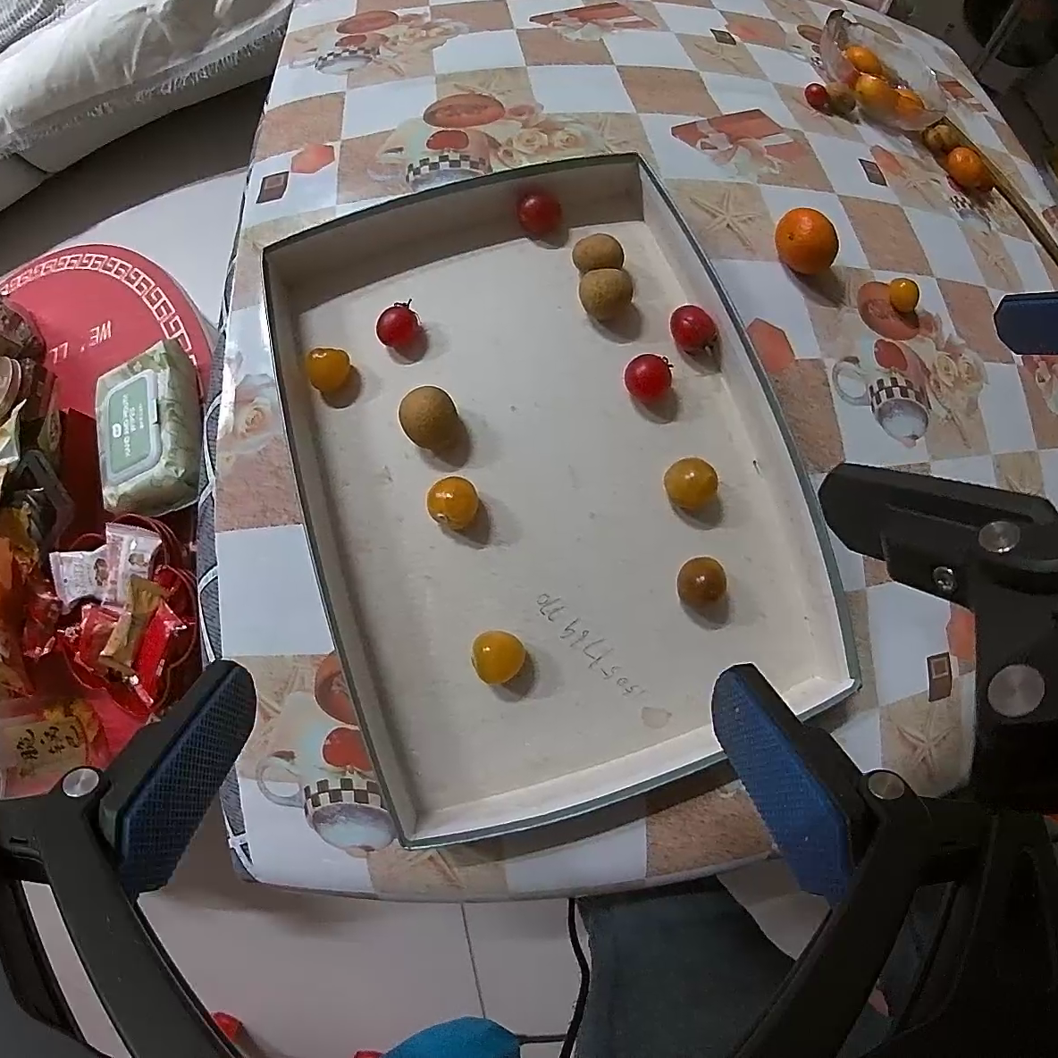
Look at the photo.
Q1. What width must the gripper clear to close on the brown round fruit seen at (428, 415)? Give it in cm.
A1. I'd put it at 2.4 cm.

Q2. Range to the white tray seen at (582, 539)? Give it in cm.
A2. The white tray seen at (582, 539) sits about 24.2 cm away.

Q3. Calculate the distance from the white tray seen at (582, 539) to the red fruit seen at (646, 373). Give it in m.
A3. Close to 0.081 m.

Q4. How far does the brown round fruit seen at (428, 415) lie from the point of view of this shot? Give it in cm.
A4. Approximately 23.6 cm.

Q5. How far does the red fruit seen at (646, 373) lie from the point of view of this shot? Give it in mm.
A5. The camera is 238 mm from the red fruit seen at (646, 373).

